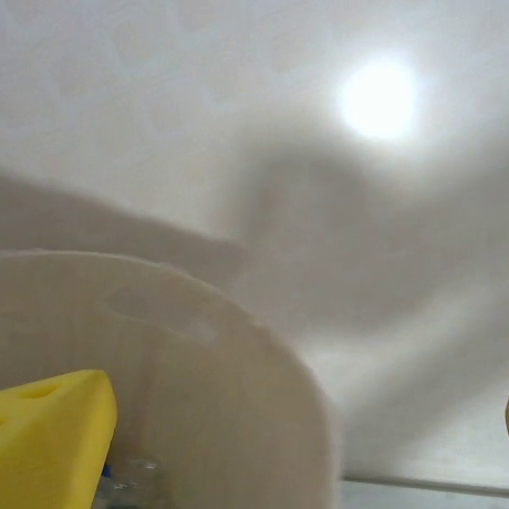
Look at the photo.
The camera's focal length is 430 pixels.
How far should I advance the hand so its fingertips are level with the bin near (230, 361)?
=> approx. 7.5 in
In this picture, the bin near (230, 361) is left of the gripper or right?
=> left
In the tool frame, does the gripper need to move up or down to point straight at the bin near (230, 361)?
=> down
